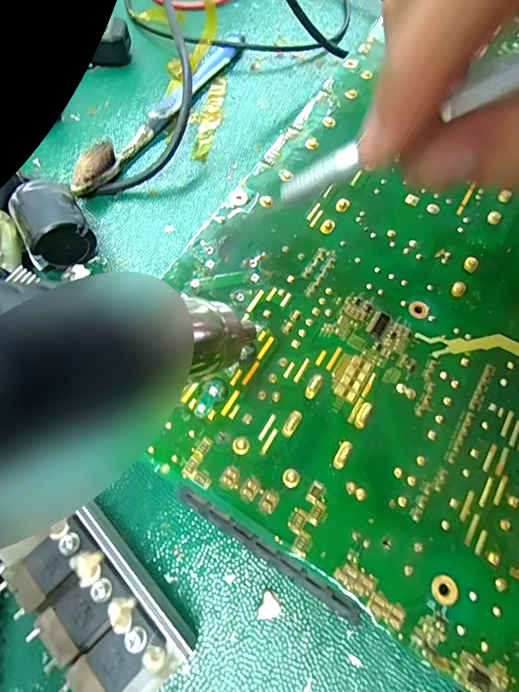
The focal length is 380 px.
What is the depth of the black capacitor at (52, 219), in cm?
18.6
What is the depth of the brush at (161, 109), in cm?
23.4
